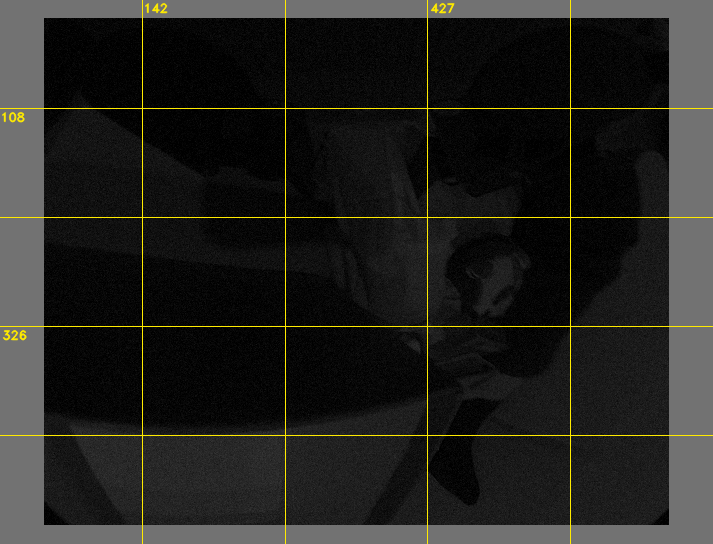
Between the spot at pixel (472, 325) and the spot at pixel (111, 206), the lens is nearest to the spot at pixel (111, 206).
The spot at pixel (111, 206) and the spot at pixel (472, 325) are 23.4 centimetres apart.
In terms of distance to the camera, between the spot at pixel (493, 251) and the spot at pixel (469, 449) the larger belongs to the spot at pixel (469, 449).
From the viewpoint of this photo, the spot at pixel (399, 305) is 12.2 centimetres away.
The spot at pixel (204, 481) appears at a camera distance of 16.8 centimetres.
